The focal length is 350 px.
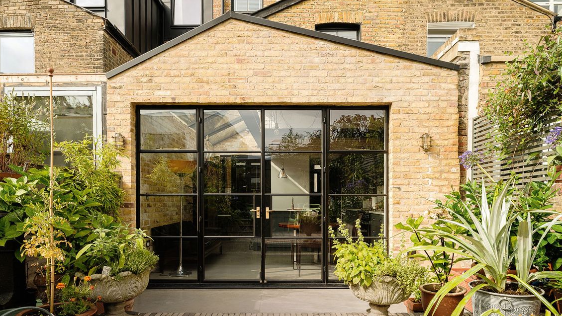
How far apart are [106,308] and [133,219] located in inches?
67.1

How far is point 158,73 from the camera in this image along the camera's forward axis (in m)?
5.41

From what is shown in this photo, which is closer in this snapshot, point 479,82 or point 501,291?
point 501,291

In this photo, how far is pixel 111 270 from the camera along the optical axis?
382cm

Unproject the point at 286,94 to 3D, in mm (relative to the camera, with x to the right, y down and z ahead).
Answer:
(84, -982, 5373)

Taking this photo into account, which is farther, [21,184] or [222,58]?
[222,58]

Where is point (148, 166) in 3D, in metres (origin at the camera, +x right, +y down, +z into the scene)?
(-2.11, 0.14, 5.70)

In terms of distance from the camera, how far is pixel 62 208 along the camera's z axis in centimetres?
398

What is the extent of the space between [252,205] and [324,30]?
5.24 metres

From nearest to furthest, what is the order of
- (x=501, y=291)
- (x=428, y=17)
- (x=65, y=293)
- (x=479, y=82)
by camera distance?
1. (x=501, y=291)
2. (x=65, y=293)
3. (x=479, y=82)
4. (x=428, y=17)

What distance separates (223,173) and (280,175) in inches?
36.2

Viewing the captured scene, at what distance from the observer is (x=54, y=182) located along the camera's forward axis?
11.6 ft

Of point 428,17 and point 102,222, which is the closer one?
point 102,222

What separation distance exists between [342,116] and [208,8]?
712 centimetres

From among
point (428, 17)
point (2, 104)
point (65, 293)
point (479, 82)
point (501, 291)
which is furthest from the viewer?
point (428, 17)

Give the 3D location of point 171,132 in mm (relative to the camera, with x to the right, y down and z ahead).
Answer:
(-1746, -403, 5685)

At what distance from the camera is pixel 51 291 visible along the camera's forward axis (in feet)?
10.7

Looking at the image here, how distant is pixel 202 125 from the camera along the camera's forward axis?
18.5 ft

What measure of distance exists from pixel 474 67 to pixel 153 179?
17.5 feet

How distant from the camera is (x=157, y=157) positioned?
5.70 meters

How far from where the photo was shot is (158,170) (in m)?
5.69

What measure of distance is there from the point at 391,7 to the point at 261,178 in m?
5.60

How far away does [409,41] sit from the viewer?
27.1 ft
